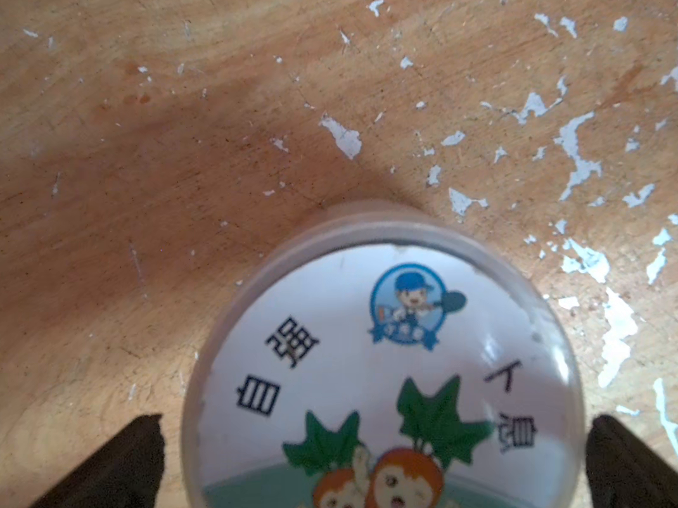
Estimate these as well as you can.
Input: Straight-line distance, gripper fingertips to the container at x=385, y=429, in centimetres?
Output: 1.2cm
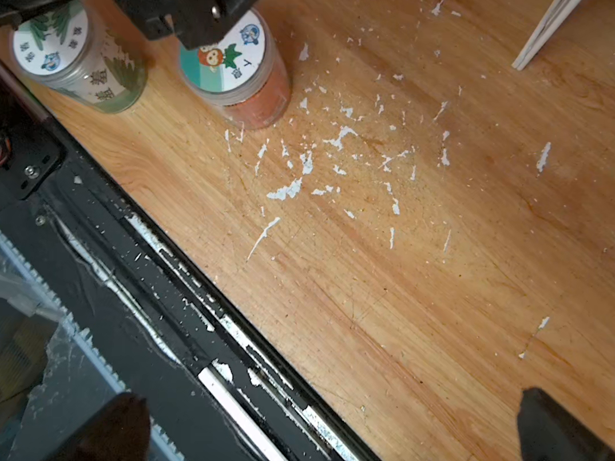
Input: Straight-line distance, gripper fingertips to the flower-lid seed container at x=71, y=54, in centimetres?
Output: 37.4cm
